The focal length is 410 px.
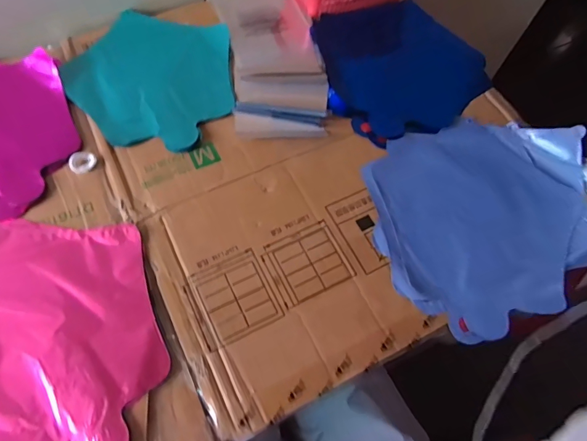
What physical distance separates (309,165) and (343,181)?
46 mm

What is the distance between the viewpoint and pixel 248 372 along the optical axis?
15.54 inches

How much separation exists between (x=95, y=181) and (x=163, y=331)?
0.20 meters

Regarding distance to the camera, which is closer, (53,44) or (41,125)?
(41,125)

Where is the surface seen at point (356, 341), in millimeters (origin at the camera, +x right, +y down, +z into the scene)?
(62, 121, 418)

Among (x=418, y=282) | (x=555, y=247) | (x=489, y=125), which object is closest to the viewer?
(x=418, y=282)

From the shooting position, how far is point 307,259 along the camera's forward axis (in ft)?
1.47

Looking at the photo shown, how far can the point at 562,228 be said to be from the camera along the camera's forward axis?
50.4 cm

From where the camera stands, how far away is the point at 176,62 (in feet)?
1.83

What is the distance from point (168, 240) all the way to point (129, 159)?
123 mm

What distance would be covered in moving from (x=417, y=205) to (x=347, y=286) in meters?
0.14

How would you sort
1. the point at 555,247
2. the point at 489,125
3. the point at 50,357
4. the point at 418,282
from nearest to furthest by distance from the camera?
the point at 50,357, the point at 418,282, the point at 555,247, the point at 489,125

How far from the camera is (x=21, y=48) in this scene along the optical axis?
0.57 metres

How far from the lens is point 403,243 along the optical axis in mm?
463

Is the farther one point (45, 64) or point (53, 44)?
point (53, 44)

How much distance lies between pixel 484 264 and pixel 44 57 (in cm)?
60.7

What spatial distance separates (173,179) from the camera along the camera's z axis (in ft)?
1.56

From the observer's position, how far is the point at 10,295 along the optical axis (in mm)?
394

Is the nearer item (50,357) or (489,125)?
(50,357)

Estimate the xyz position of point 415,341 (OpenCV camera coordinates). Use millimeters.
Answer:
(123, 122, 426)

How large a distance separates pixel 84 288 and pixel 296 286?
21.8cm

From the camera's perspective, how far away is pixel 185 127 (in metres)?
0.51

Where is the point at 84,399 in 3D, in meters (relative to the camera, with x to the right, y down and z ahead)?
(-0.190, 0.162, 0.361)
